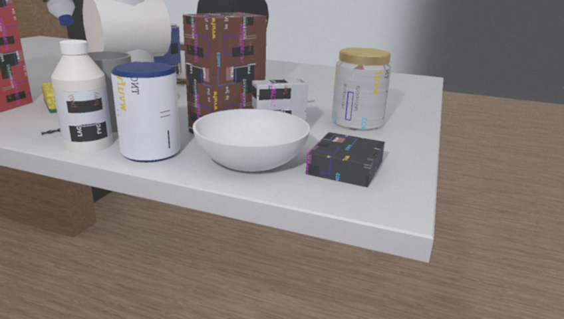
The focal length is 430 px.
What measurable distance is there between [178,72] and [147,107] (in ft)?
1.608

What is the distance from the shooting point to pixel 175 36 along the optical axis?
3.042 ft

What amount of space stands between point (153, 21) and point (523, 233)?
6.796 ft

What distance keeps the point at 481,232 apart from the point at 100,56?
1981mm

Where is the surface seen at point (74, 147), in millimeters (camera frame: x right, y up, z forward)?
(-261, 16, 541)

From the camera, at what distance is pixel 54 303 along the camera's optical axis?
1548 millimetres

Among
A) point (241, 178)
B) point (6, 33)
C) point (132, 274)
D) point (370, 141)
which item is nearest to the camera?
point (241, 178)

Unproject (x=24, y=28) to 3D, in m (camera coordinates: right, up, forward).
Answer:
(-0.949, 0.482, 1.583)

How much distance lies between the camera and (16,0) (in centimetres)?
154.9

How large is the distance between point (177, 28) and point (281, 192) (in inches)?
23.77

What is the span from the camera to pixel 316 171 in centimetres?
50.2

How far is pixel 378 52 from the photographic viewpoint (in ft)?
2.108

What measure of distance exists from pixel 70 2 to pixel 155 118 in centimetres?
67.5

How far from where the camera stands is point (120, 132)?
0.518 metres

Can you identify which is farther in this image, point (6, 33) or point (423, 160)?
point (6, 33)

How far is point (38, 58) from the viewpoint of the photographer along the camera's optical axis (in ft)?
3.560

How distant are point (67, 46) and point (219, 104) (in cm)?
19.2

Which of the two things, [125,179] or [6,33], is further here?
[6,33]

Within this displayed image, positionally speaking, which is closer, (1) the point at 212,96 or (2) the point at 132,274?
(1) the point at 212,96

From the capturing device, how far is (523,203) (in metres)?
2.389

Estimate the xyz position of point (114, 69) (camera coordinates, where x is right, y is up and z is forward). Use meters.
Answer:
(-0.194, 0.104, 0.496)

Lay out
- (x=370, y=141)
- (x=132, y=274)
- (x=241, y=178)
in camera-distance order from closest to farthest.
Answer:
(x=241, y=178)
(x=370, y=141)
(x=132, y=274)

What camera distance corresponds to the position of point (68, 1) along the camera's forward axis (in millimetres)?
987
